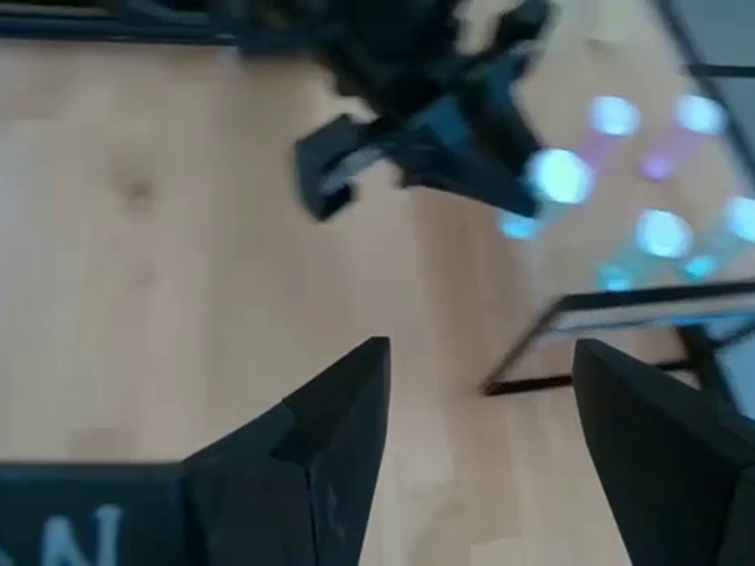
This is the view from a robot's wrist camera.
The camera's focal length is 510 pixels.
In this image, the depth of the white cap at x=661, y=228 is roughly 0.282 metres.
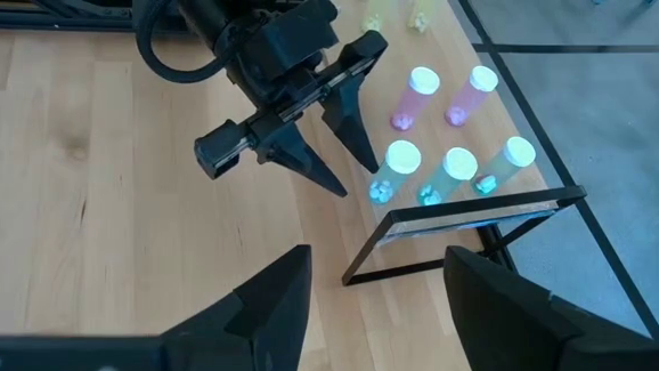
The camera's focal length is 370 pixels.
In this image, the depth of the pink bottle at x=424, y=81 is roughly 0.324 metres.
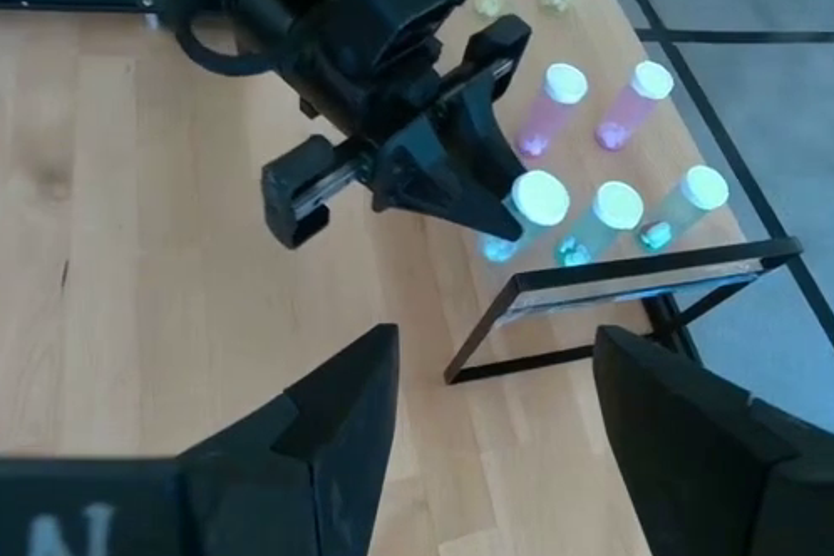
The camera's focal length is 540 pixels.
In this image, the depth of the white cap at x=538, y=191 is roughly 0.263 metres.
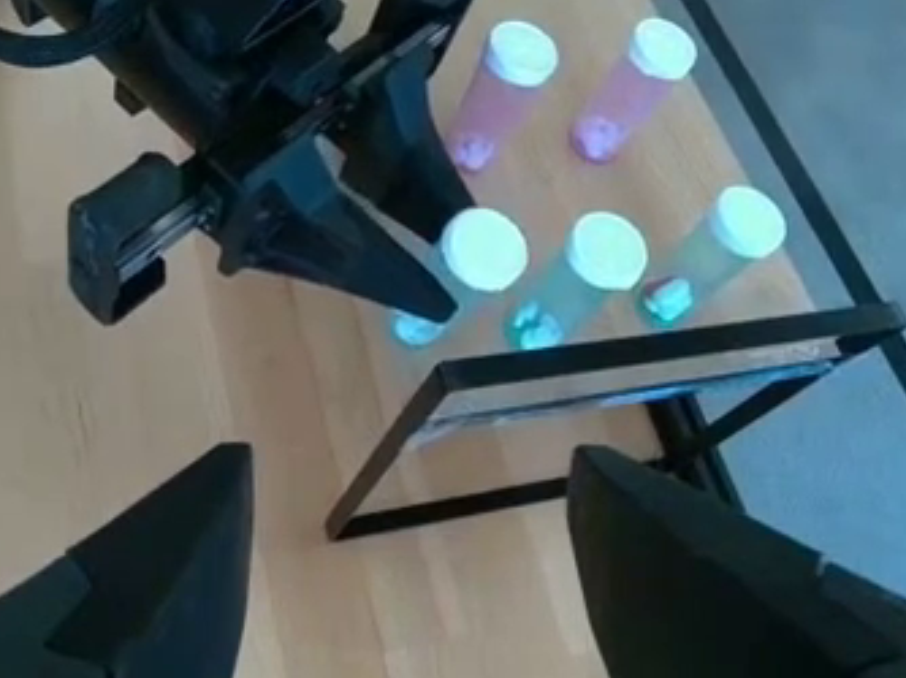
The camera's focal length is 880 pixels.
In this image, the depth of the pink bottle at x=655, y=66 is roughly 0.345 metres.
